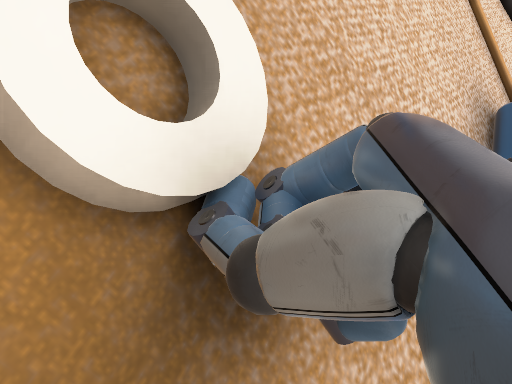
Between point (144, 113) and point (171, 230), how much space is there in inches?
1.47

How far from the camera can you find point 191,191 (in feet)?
0.402

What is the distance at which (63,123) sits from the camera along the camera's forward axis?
103 mm

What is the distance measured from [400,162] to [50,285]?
85 millimetres

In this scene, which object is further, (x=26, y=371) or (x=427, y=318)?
(x=26, y=371)

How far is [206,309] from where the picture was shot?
136 mm

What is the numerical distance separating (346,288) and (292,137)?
0.376ft

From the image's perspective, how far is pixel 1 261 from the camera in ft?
0.333

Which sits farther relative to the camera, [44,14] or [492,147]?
[492,147]

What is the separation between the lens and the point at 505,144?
352 mm

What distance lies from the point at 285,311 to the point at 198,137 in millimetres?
58

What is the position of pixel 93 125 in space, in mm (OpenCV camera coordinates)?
(-39, -16, 108)

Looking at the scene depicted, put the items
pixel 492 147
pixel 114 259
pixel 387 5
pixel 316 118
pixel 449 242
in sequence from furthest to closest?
pixel 492 147, pixel 387 5, pixel 316 118, pixel 114 259, pixel 449 242

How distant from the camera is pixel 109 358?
0.112 m

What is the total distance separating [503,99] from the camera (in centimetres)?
44.3

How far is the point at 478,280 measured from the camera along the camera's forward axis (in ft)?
0.206

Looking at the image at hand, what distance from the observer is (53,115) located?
102 mm

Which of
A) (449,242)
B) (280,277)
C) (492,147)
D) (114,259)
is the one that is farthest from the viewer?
(492,147)

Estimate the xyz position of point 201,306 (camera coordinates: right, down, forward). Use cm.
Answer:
(-1.6, 3.4, 13.5)

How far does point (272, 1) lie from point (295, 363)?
0.511 feet

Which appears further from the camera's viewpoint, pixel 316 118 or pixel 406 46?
pixel 406 46

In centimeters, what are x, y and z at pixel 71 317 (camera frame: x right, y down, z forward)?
(-4.4, 3.0, 10.8)

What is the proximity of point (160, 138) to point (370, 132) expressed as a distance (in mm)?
55
